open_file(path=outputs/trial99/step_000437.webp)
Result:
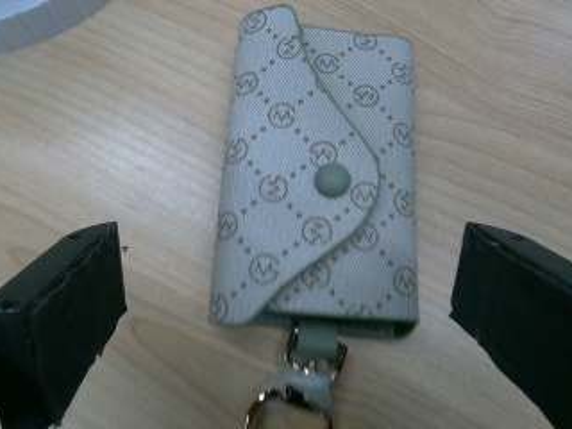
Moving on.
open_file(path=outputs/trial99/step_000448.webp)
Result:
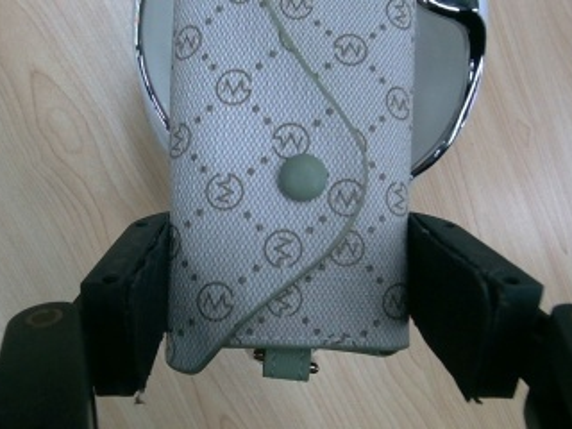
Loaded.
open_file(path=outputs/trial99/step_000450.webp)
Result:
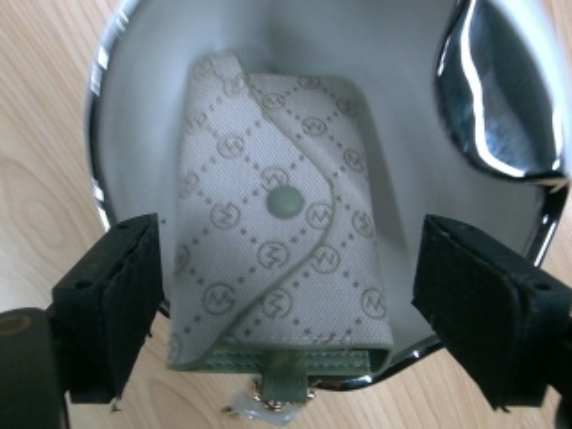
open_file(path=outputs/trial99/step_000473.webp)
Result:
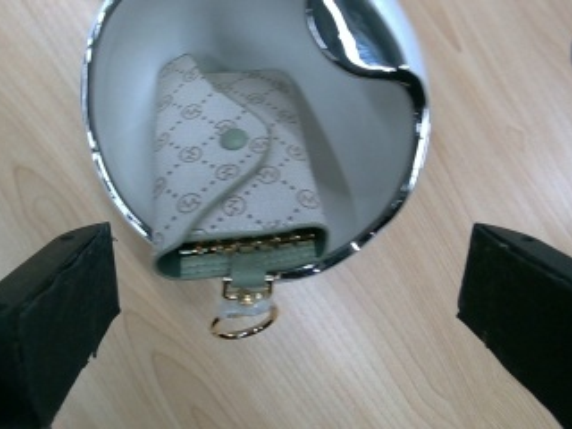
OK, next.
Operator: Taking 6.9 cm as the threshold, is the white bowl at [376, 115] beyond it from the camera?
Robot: Yes
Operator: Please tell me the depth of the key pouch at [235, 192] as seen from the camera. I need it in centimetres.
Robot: 13.9 cm
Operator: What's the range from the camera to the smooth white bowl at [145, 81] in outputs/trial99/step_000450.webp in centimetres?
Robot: 11.4 cm
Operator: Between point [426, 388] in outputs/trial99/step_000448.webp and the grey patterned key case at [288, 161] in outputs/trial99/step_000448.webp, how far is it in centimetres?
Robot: 25.4 cm
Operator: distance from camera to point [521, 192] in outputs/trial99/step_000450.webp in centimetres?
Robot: 10.1 cm
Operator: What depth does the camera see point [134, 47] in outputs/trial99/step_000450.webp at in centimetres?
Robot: 10.1 cm
